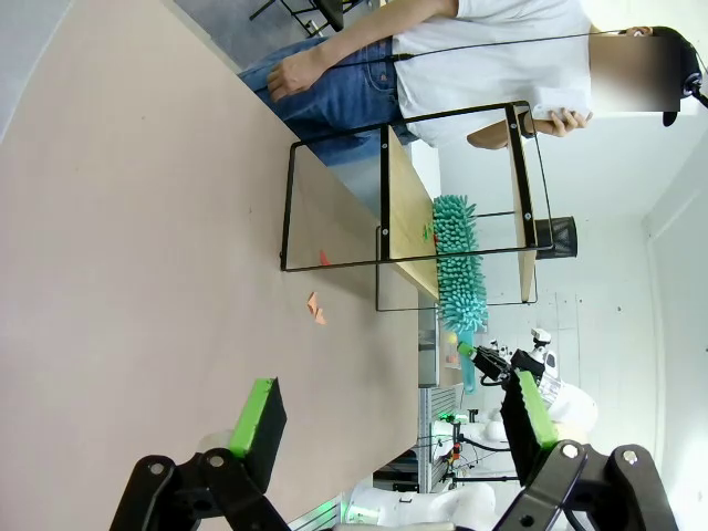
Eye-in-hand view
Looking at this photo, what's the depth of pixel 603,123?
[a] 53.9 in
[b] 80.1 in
b
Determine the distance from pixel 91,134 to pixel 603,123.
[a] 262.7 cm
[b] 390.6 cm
a
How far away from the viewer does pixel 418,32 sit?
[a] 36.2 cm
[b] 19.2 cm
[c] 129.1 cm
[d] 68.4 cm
d
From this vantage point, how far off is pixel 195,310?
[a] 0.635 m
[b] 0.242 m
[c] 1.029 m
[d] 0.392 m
d
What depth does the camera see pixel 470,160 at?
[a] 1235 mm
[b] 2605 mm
b
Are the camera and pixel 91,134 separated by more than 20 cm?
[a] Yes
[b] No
a
